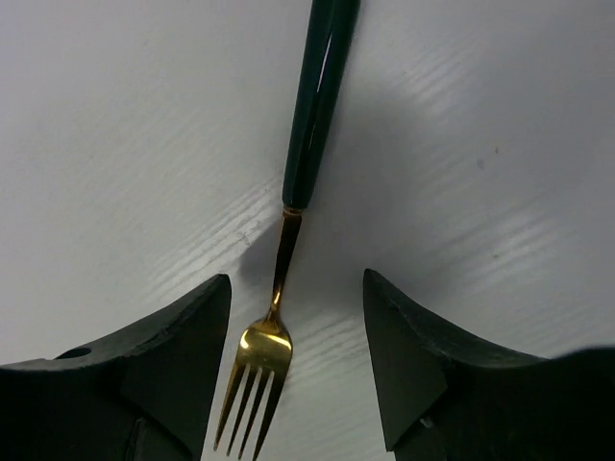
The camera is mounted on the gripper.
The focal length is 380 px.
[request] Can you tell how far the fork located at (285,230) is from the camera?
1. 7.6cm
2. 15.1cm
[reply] 2
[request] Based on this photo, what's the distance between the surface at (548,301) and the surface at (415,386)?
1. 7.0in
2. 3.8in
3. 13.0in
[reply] 2
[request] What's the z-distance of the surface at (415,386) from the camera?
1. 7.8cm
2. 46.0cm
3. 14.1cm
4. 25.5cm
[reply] 1
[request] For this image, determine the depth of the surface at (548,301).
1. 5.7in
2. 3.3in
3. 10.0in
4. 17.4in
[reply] 1
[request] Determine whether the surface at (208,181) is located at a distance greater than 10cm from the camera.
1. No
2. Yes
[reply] 2
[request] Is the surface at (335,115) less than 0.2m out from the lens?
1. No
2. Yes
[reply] 2
